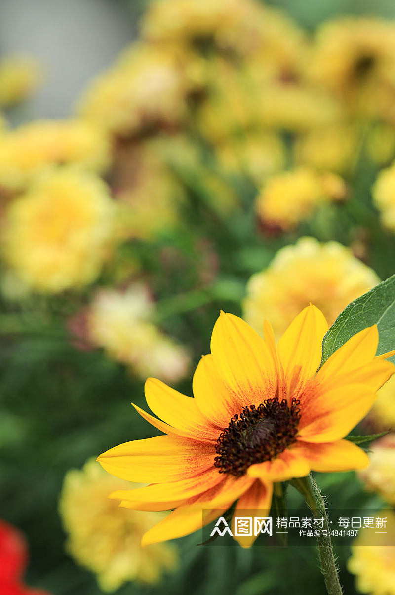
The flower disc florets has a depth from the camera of 26.4 cm.
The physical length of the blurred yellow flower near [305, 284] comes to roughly 6.0 cm.
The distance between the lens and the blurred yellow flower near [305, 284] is 39.5 cm.
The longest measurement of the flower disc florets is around 3.2 cm.
